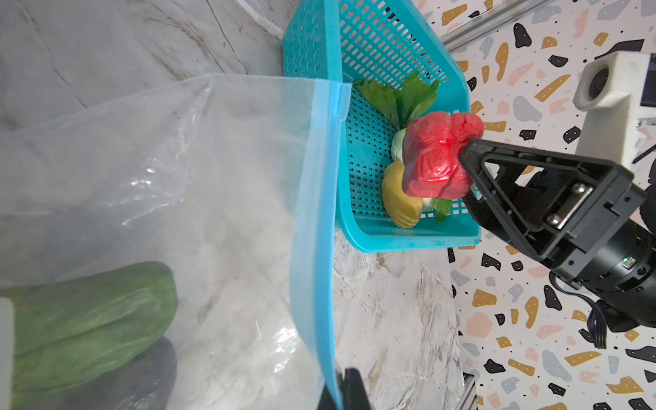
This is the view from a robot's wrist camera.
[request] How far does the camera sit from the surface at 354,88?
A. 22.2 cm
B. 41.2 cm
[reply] B. 41.2 cm
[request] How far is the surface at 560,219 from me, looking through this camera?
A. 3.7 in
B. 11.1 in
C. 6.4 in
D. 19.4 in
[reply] C. 6.4 in
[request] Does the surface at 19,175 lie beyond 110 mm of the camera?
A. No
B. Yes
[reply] B. Yes
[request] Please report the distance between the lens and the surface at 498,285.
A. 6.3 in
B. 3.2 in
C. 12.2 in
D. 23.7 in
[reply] D. 23.7 in
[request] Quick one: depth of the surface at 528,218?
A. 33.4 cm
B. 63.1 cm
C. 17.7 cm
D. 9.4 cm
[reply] C. 17.7 cm
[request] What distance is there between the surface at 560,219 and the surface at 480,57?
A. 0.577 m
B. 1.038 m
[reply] A. 0.577 m
